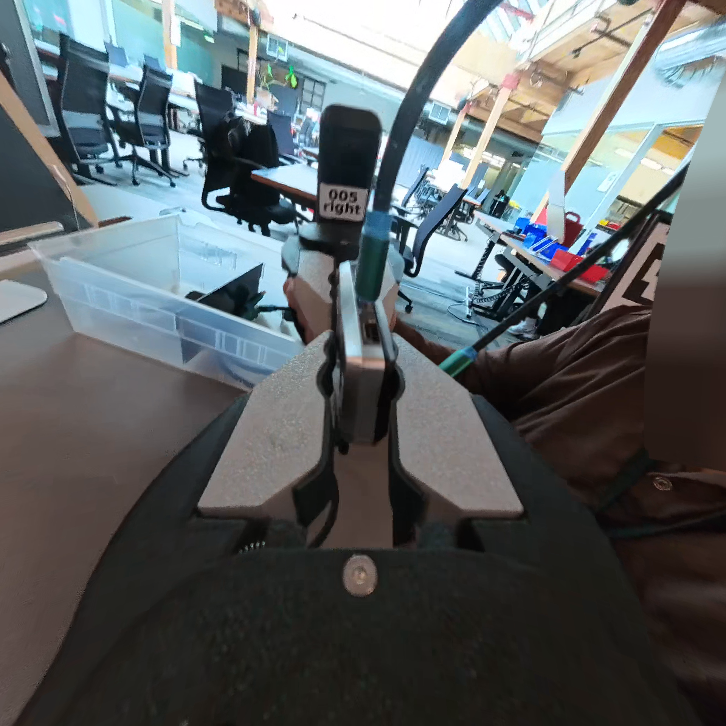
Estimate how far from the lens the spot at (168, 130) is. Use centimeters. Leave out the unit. 328.2
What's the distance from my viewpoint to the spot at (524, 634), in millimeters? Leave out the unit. 44
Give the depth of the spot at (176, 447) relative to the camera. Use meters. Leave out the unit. 0.284
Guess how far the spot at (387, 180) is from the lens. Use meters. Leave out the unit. 0.105
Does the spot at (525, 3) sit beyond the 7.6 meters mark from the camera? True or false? False.
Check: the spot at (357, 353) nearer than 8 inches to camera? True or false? True.
